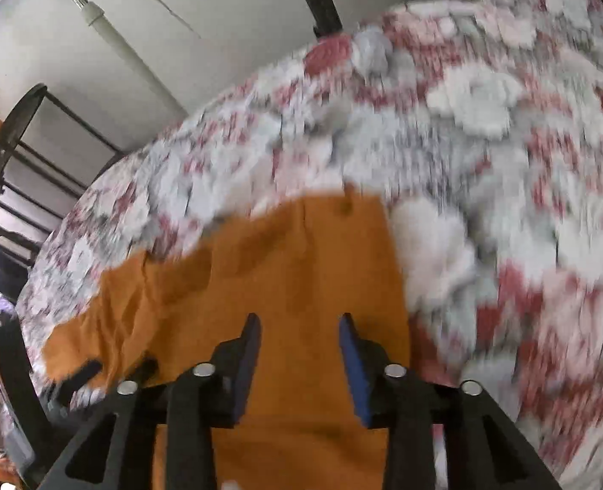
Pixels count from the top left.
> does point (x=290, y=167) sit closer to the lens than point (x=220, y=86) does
yep
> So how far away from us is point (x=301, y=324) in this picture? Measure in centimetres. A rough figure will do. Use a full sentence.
Point (x=301, y=324) has a depth from the camera of 15 cm.
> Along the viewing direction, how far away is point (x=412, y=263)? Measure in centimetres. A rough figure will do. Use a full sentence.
The camera sees point (x=412, y=263) at a depth of 15 cm.
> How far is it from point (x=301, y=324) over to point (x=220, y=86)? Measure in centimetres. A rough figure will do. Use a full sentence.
The distance from point (x=301, y=324) to point (x=220, y=86) is 68 cm.
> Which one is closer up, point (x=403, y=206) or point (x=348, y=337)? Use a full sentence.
Looking at point (x=403, y=206) and point (x=348, y=337), the camera sits closer to point (x=348, y=337).
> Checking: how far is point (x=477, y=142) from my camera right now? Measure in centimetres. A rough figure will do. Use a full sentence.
Relative to the camera, point (x=477, y=142) sits at a depth of 15 cm.
